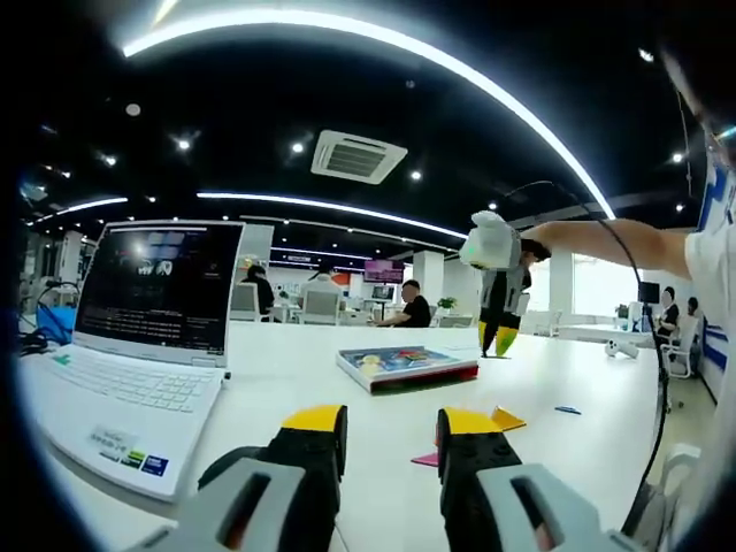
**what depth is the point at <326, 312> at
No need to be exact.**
93 in

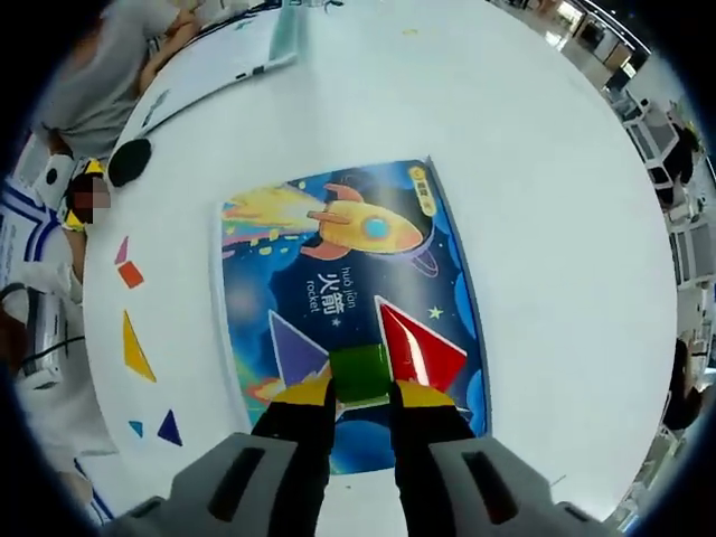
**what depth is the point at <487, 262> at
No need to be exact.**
7 in

